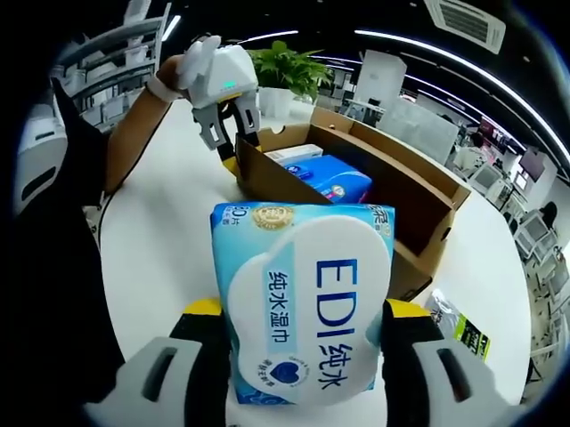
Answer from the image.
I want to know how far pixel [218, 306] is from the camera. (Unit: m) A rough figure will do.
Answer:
0.09 meters
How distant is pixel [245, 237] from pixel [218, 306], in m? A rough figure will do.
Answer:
0.05 meters
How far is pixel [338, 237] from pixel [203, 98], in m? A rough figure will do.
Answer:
0.17 meters
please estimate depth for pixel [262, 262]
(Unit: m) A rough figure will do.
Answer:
0.07 meters
